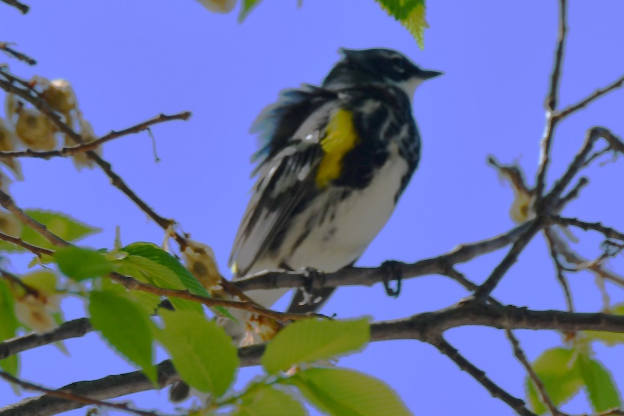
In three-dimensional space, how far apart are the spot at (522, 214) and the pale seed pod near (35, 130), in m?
roughly 0.287 m

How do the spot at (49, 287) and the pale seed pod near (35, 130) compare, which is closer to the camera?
the spot at (49, 287)

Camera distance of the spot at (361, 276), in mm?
roughly 649 mm

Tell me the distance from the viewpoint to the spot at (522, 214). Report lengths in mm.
roughly 643 mm

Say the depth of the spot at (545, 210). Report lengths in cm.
roughly 58.4 cm

